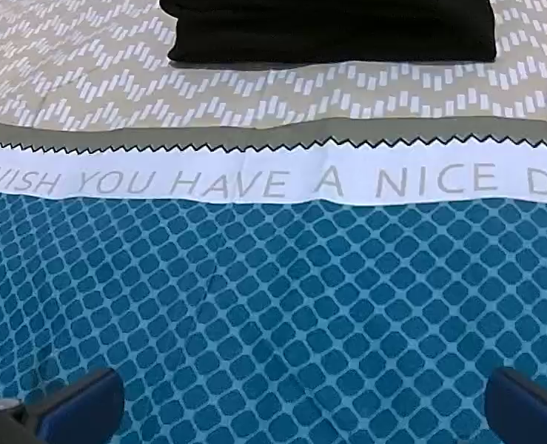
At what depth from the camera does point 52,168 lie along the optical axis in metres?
0.331

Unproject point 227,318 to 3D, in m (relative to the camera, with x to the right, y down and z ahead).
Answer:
(-0.020, 0.041, 0.233)

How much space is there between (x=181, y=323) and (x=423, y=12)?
0.709ft

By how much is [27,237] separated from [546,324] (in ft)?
0.876

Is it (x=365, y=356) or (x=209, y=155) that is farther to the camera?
(x=209, y=155)

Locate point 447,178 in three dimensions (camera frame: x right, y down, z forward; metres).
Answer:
(0.081, -0.021, 0.251)

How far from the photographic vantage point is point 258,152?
0.980ft

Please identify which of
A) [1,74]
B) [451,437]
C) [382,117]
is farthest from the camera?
[1,74]

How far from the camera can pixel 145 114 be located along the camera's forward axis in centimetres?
34.3

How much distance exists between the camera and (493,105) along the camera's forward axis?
277mm

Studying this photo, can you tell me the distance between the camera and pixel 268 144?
0.302 m

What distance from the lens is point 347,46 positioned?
32.6 cm

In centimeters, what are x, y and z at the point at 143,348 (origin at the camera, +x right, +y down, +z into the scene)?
(-5.7, 5.5, 23.4)

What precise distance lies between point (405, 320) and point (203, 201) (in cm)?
12.2

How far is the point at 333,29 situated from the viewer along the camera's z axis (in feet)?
1.054

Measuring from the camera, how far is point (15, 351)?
0.247 meters

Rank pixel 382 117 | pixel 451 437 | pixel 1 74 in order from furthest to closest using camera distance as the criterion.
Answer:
pixel 1 74, pixel 382 117, pixel 451 437

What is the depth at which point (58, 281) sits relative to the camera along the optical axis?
0.870ft

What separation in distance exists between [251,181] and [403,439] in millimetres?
153

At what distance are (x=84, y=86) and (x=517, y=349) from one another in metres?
0.325

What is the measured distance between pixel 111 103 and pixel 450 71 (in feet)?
0.722

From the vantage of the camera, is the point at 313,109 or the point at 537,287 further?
the point at 313,109

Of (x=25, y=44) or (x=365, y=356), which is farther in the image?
(x=25, y=44)
